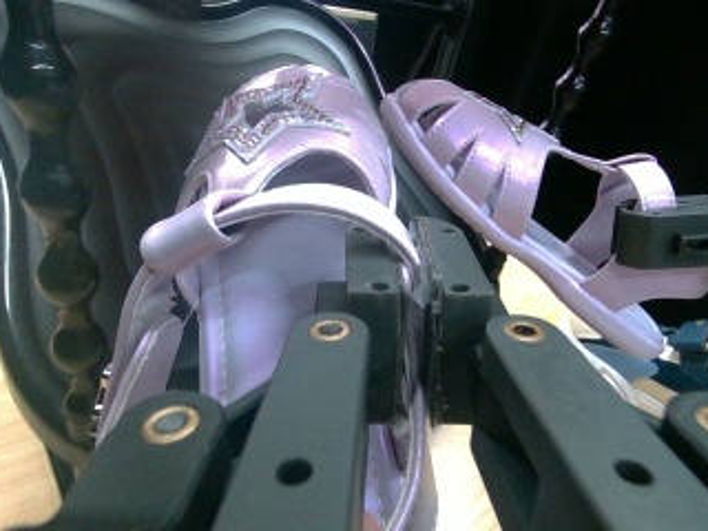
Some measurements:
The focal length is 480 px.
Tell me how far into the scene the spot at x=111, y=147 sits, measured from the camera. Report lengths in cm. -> 25.1 cm
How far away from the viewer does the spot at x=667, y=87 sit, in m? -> 1.052 m
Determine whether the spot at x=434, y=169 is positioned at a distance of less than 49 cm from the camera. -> yep
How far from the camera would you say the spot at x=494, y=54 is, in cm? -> 138.6 cm
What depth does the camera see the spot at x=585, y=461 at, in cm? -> 5.0 cm
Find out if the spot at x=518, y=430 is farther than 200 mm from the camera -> nope
